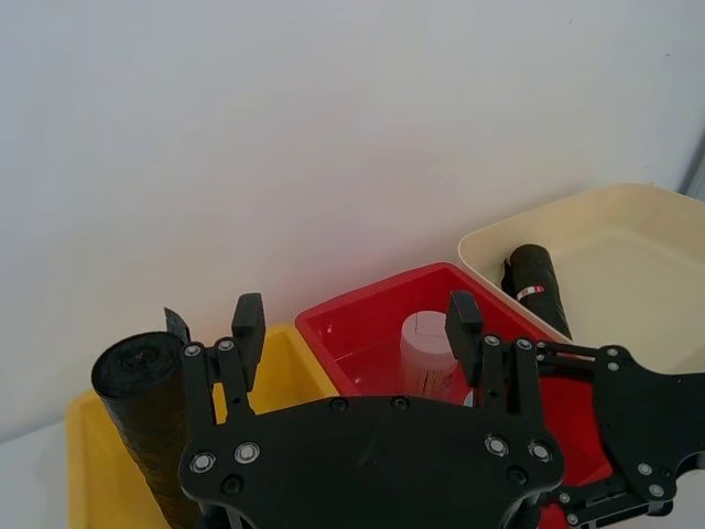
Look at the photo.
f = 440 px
The surface at (331, 471) is at a depth of 4 inches.
The z-distance from the camera to the surface at (97, 390) is 8 inches.
The distance between the lens and the surface at (268, 209) is 16 inches.
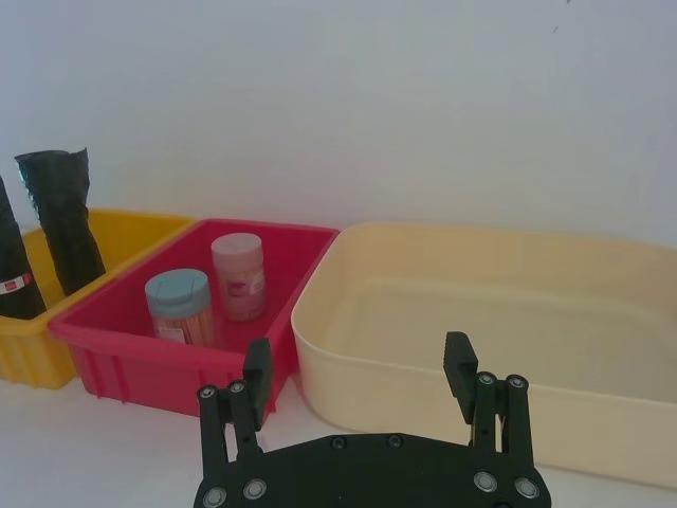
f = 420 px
The surface at (352, 370) is at a depth of 10 inches.
The z-distance from the camera to the surface at (630, 344) is 15 inches.
The distance between the lens and the surface at (401, 162) is 20 inches.
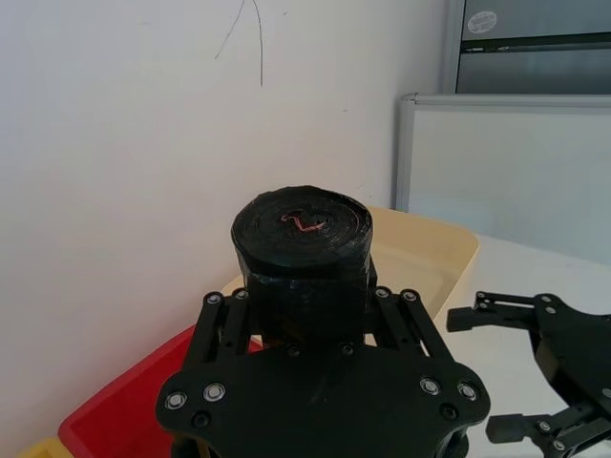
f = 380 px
The surface at (116, 47) is at a depth of 14 inches.
The z-distance from the camera to the surface at (354, 150) is 31 inches.
The distance between the lens and the surface at (543, 79) is 44 inches.
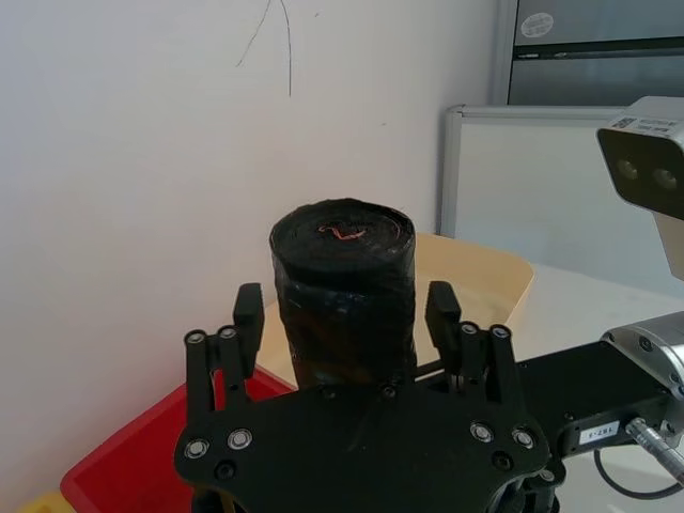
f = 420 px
The surface at (553, 37) is at a depth of 44 inches.
The z-distance from the camera to the surface at (104, 342) is 16 inches.
The distance between the lens and the surface at (381, 401) is 5 inches.
